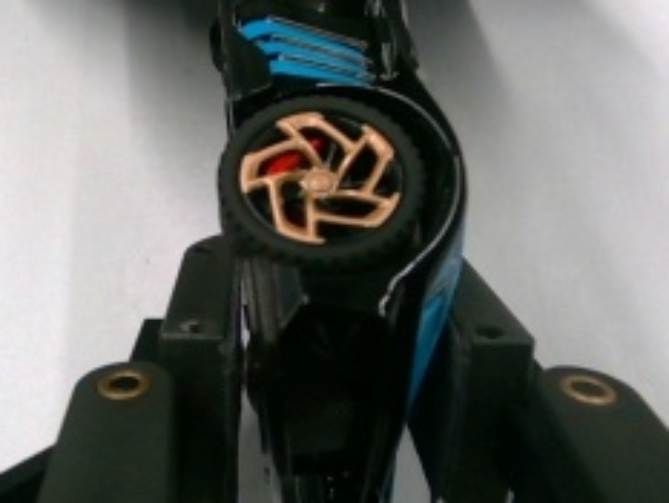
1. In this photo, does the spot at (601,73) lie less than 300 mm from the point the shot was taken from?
Yes.
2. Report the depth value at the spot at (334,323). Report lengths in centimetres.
The spot at (334,323) sits about 6.9 cm away.
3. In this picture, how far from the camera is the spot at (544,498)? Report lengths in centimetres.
Roughly 6.5 cm from the viewpoint.
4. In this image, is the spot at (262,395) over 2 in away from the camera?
Yes.
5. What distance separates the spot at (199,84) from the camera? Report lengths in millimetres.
About 164 mm.
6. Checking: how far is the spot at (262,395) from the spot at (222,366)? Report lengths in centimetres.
0.8 cm
